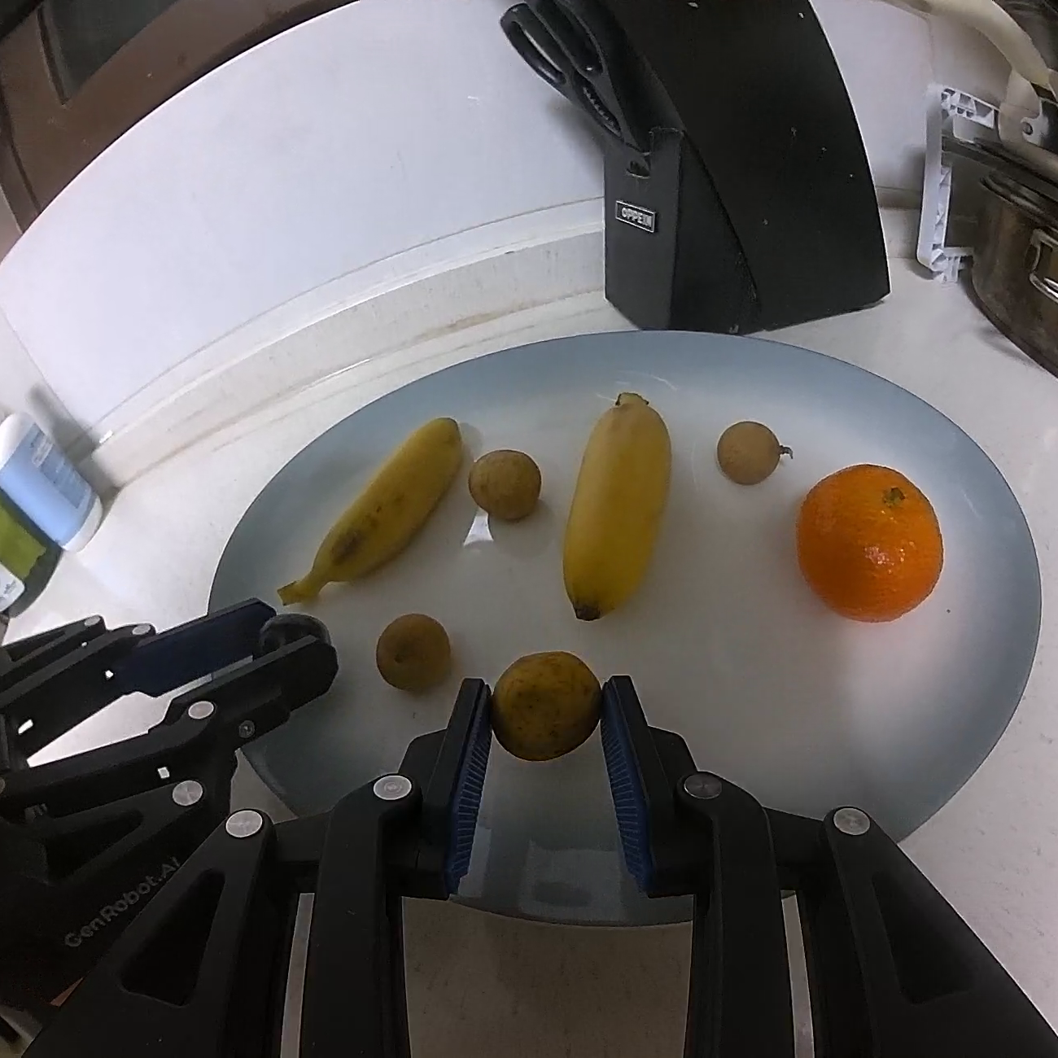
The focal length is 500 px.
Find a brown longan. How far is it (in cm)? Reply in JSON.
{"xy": [548, 706], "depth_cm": 11.0}
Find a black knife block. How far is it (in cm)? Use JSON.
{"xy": [733, 163], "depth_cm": 16.0}
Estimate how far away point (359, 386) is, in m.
0.297
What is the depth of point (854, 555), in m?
0.117
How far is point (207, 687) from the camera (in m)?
0.104
